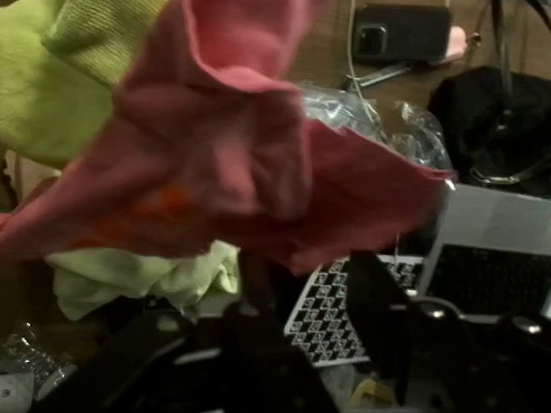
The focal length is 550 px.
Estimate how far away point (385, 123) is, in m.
0.807
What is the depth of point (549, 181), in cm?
88.8
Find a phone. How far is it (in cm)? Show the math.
Location: (399, 32)
Edges: (351, 34), (448, 34)
Size in the image = 448 − 351 = 97 px
Real size ≈ 13.7 cm
Depth = focal length × real size / size in the image = 550 × 13.7 / 97 = 77.7 cm
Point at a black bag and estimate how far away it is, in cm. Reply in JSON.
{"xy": [540, 142], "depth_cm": 85.5}
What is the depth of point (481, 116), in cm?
79.5
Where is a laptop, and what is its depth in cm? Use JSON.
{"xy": [503, 269], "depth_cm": 89.4}
